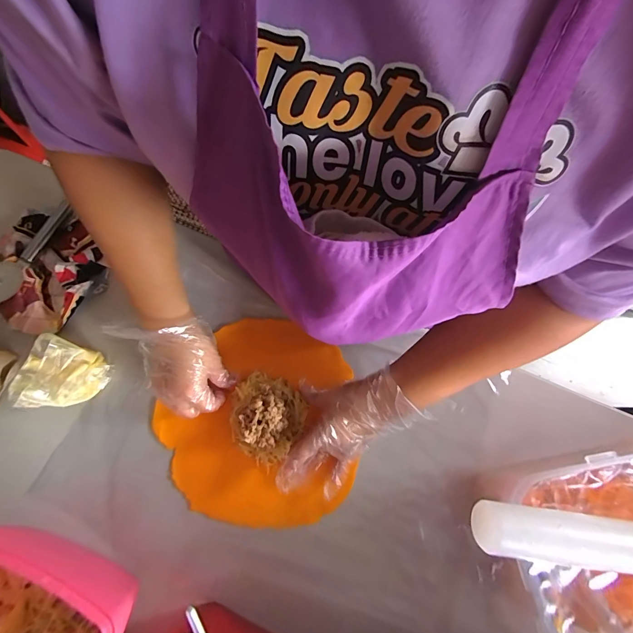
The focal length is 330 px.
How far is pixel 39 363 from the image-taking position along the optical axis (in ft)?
1.244

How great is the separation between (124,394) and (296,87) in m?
0.424

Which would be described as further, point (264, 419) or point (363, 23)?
point (264, 419)

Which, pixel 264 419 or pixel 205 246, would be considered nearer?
pixel 264 419

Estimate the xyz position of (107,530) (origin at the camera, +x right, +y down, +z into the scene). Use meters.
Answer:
(-0.244, 0.250, 0.383)

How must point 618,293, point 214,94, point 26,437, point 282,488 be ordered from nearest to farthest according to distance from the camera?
point 214,94, point 618,293, point 282,488, point 26,437

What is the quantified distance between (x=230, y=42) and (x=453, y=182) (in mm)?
114

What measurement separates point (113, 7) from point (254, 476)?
427mm

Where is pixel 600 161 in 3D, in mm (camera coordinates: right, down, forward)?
(125, -69, 145)

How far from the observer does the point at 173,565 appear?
36.8 cm

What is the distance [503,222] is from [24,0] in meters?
0.257

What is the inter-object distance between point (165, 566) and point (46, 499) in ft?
0.564

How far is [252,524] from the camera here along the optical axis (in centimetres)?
38.9

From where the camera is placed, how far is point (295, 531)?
0.407 m

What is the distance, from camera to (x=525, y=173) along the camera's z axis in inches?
5.89

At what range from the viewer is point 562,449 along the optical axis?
0.431 meters

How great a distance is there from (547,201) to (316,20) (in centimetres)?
13.6

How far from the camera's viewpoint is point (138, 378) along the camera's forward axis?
0.442 meters

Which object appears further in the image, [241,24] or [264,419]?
[264,419]

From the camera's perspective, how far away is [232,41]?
0.439 feet

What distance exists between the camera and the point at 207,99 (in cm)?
15.5

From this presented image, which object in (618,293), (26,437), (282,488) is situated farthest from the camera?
(26,437)

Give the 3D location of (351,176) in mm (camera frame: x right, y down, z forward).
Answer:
(19, -78, 183)
